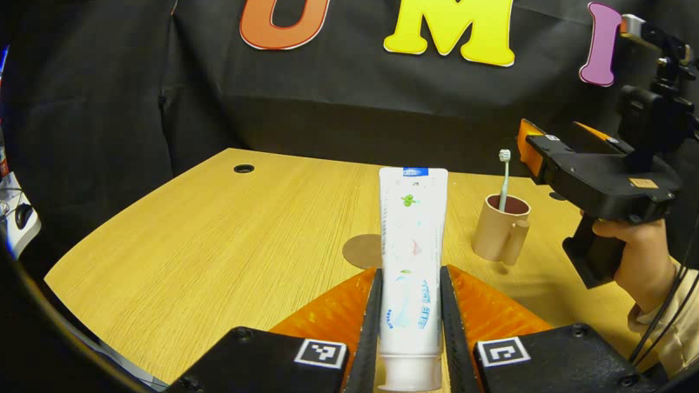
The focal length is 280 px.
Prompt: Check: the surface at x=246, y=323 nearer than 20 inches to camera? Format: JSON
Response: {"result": true}

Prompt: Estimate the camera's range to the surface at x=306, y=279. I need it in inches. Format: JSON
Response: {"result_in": 13.9}

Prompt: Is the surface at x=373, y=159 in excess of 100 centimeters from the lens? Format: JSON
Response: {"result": false}

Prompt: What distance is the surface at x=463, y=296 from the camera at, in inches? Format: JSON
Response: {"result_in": 4.4}

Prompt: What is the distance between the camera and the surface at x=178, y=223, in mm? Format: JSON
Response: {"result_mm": 431}

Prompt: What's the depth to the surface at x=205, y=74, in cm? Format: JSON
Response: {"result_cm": 64.9}

